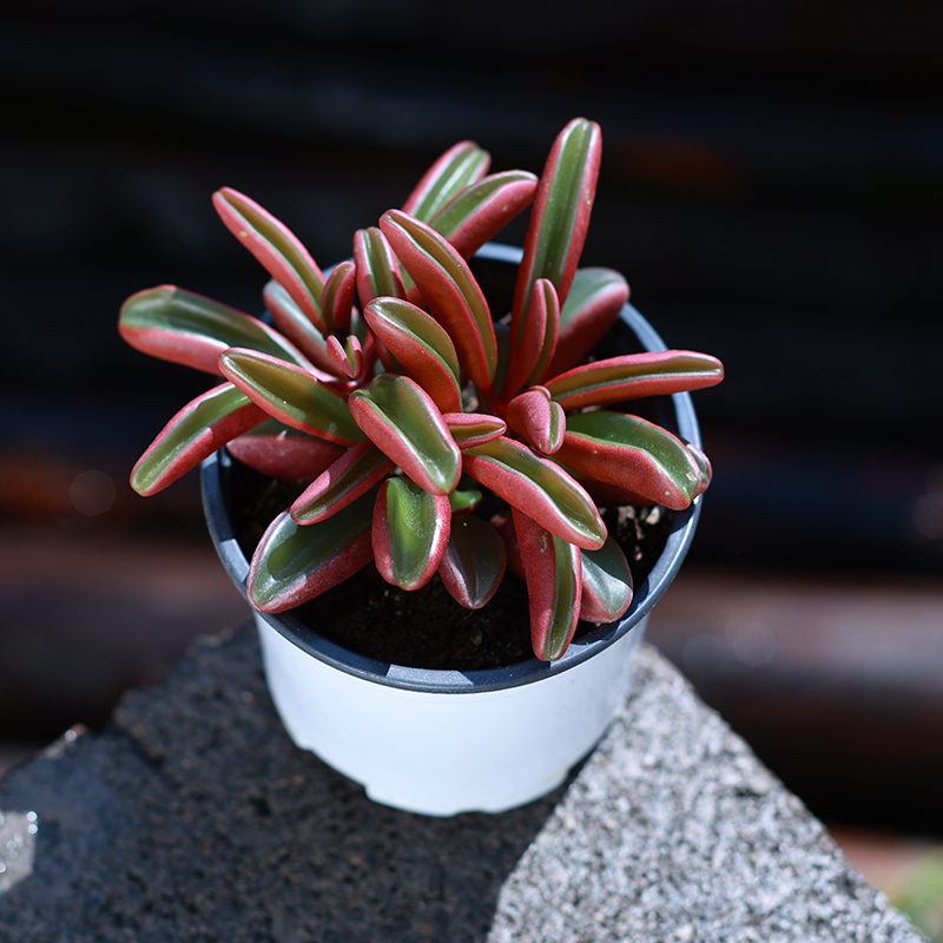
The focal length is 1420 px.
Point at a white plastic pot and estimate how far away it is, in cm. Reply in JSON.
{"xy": [457, 707], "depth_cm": 27.7}
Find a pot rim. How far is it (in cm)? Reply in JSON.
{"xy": [487, 674], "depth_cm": 26.0}
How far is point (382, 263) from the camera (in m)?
0.28
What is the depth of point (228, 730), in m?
0.35
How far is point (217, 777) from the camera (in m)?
0.34
